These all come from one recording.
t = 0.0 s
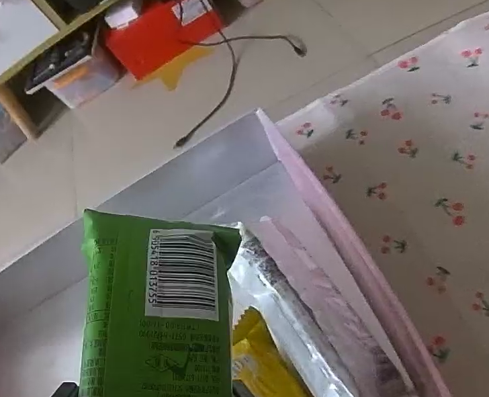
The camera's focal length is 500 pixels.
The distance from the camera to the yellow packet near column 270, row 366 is 20.6 centimeters.
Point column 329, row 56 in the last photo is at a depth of 83.0 centimeters.
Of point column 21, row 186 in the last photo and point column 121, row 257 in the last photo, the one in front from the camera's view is point column 121, row 257 in the last photo.
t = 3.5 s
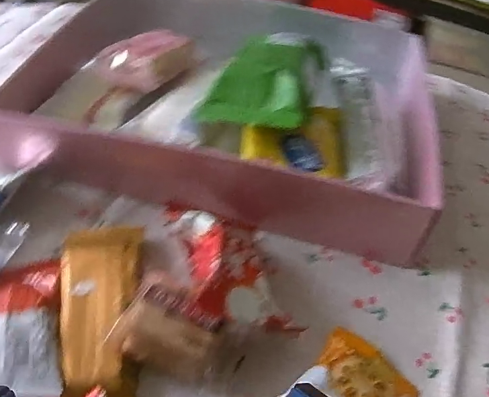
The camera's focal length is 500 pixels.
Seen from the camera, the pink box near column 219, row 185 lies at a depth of 24.7 centimeters.
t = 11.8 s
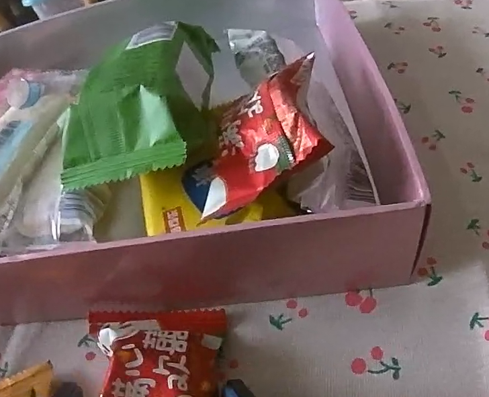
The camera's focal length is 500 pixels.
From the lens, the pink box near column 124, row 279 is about 16.9 centimeters away.
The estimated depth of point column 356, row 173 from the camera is 19.6 centimeters.
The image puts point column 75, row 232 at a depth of 19.5 centimeters.
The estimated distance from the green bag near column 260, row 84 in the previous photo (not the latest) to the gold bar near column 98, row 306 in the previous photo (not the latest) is 13.7 centimeters.
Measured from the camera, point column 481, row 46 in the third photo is 27.3 centimeters away.
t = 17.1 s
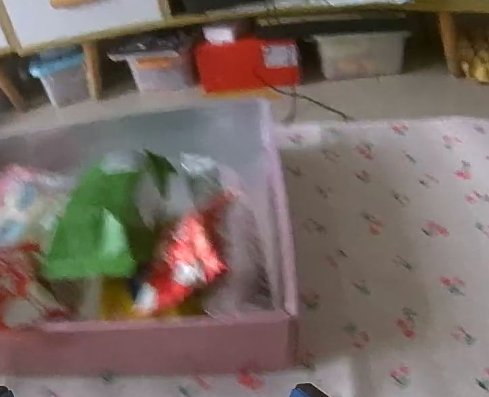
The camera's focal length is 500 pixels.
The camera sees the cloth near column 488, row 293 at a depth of 25.6 centimeters.
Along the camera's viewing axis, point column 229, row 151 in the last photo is 37.8 centimeters out.
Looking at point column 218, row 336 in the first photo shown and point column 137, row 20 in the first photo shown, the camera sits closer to point column 218, row 336 in the first photo shown.
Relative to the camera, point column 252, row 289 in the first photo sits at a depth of 22.8 centimeters.
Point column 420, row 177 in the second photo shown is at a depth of 26.8 centimeters.
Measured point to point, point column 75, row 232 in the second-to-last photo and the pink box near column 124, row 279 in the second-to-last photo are 4.0 centimeters apart.
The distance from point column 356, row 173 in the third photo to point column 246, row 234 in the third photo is 6.5 centimeters.
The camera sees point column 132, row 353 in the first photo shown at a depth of 11.5 centimeters.
